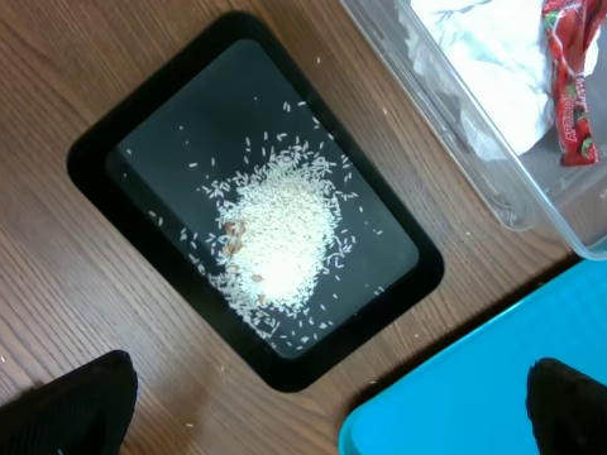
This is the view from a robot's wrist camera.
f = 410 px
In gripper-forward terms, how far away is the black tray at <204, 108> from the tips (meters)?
0.279 m.

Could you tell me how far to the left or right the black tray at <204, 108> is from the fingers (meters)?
0.108 m left.

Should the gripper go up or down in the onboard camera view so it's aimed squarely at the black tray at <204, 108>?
Up.

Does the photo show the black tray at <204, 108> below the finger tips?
No.

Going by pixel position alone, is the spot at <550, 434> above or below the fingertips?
Below.

